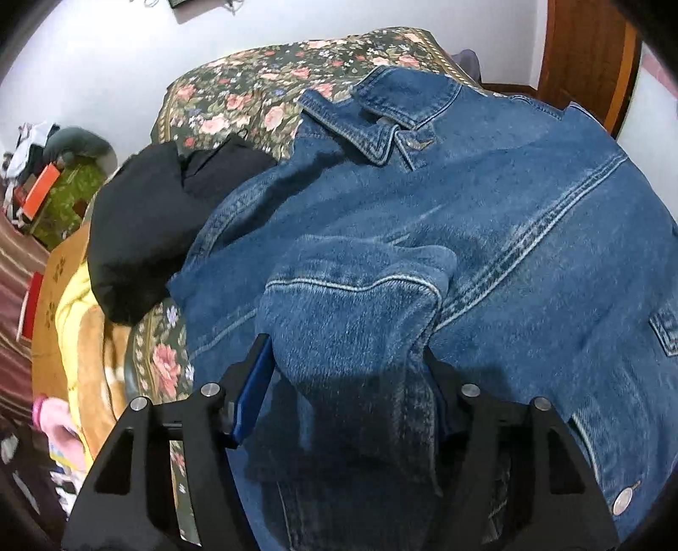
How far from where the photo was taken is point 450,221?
143mm

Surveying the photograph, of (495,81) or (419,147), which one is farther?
(495,81)

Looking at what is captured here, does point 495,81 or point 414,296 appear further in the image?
point 495,81

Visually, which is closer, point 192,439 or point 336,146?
point 192,439

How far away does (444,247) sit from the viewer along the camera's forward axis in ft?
0.426

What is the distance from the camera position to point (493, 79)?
1.232 meters

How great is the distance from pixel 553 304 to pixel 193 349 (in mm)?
251

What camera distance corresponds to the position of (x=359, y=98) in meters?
0.205

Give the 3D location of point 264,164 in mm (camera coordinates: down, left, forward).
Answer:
(-115, 78, 249)

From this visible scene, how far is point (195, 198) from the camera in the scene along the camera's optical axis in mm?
224

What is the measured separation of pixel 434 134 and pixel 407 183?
0.069m

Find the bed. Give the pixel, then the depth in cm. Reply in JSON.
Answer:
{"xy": [237, 89], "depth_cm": 39.9}

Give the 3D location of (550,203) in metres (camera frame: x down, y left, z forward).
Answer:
(-0.044, -0.131, 0.118)

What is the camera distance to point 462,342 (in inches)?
4.17

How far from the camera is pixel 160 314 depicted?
0.251m

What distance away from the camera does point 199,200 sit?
22.2 cm

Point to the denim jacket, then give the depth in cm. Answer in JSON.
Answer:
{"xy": [487, 221], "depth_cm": 13.1}

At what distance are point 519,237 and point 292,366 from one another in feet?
0.432

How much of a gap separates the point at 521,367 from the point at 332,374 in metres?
0.084
